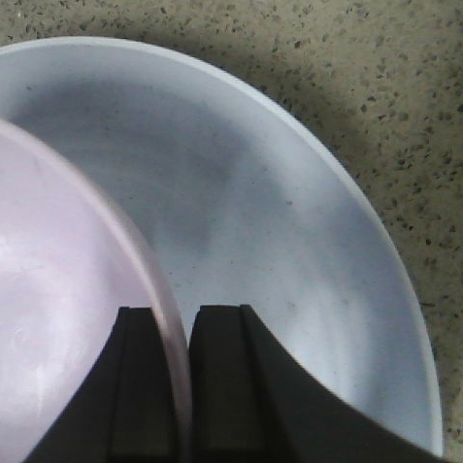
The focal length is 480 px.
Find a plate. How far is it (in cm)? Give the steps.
Pixel: (252, 215)
Edge pixels: (23, 42), (437, 388)
Size in pixels = √((437 − 23)² + (388 − 42)²) = 540 px
Physical size ≈ 16.3 cm
Distance = focal length × physical size ÷ size in pixels = 480 × 16.3 ÷ 540 = 14.5 cm
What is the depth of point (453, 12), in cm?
16.1
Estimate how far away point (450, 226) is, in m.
0.155
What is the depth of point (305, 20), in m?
0.171
